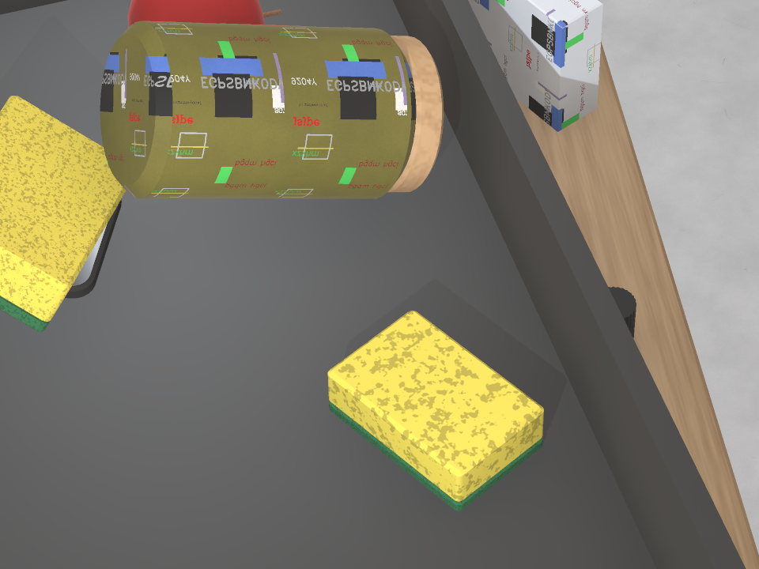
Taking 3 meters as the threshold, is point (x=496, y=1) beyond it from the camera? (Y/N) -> N
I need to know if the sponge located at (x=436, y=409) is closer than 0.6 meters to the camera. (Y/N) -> N
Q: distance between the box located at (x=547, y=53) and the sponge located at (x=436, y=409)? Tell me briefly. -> Around 0.22 meters, point to point.
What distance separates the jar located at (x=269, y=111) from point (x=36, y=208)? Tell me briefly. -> Straight line: 0.12 meters.
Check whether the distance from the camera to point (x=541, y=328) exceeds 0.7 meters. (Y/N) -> Y
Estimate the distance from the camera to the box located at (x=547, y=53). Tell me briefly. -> Its depth is about 1.46 meters.
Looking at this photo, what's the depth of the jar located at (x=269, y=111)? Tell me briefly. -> It's about 1.37 meters away.
